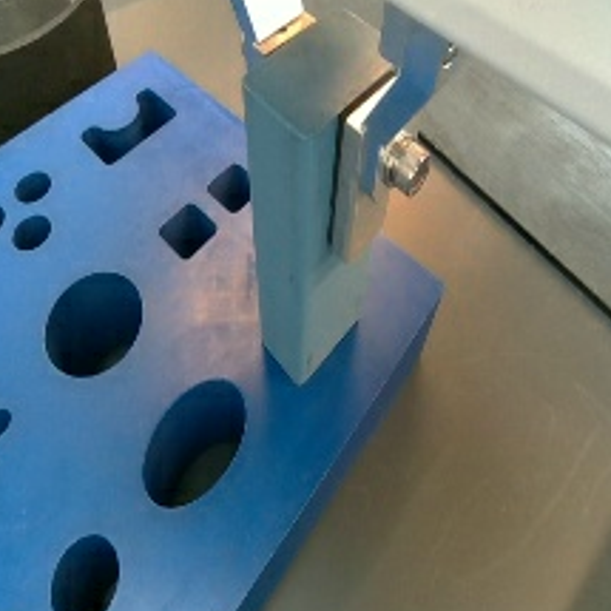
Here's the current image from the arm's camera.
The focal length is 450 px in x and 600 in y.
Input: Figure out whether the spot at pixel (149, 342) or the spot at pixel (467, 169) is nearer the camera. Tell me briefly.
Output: Going with the spot at pixel (149, 342).
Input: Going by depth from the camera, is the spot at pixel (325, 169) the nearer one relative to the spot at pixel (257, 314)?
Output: yes
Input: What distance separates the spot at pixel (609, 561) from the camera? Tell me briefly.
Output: Depth: 21.0 cm.
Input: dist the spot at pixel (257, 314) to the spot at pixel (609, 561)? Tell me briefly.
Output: 18.3 cm or so.
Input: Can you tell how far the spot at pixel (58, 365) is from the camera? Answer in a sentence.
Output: The spot at pixel (58, 365) sits about 19.8 cm away.
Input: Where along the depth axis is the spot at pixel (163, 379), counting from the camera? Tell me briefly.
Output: Estimated at 18.5 cm.
